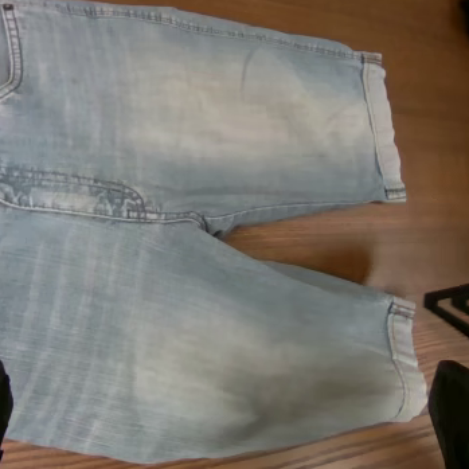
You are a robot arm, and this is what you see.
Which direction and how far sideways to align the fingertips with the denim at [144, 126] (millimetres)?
Left: 82 mm

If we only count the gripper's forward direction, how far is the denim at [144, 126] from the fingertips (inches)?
About 15 in

